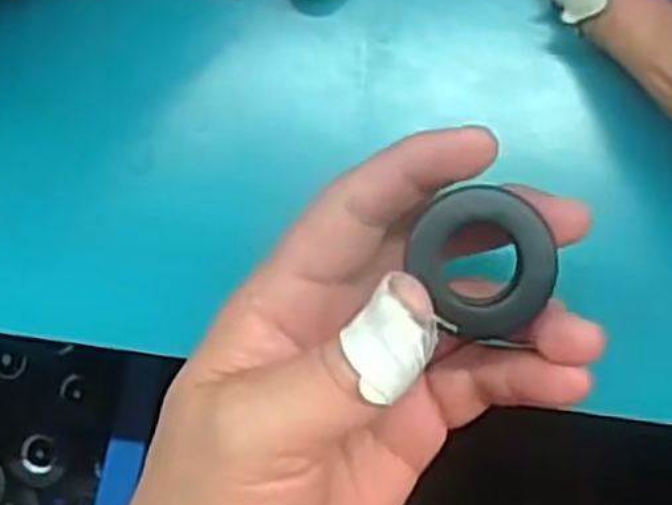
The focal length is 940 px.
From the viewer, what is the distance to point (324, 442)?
0.750ft

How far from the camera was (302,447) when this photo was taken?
0.745 ft

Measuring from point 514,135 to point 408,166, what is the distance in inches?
3.26

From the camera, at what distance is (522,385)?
24.7 cm

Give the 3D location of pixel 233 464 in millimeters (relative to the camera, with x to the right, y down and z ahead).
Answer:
(-24, 50, 224)

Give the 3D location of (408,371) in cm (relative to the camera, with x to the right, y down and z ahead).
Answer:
(1.7, 2.9, 22.8)

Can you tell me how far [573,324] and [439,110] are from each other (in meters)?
0.097

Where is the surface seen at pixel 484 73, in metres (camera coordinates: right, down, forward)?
(0.048, -0.058, 0.306)

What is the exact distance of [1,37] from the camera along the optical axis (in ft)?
1.111

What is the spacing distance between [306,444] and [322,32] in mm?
152

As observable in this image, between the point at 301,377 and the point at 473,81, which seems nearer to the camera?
the point at 301,377

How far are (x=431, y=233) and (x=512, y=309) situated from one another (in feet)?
0.090

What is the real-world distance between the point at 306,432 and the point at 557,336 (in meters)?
0.067

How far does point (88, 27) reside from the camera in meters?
0.343

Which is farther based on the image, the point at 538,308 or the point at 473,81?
the point at 473,81

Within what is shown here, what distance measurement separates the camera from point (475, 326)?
0.775 ft

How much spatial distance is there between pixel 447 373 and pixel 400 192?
0.182 ft

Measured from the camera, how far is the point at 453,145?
23.3 centimetres

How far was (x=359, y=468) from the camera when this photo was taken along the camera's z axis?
10.24 inches

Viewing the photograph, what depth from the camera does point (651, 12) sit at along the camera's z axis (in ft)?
0.892
